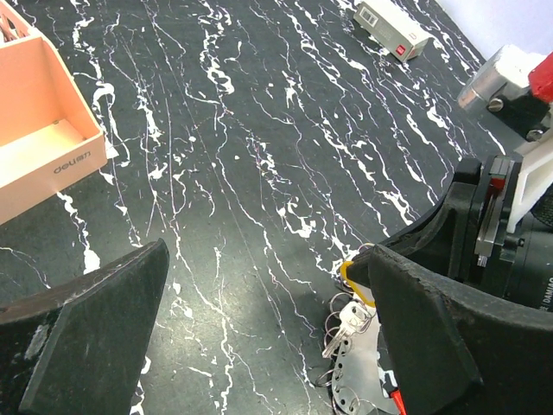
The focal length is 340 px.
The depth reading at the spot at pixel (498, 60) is 14.1 cm.
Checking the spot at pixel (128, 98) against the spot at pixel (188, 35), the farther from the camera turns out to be the spot at pixel (188, 35).
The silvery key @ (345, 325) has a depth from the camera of 30.2 cm.
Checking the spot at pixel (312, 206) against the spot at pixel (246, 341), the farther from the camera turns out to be the spot at pixel (312, 206).
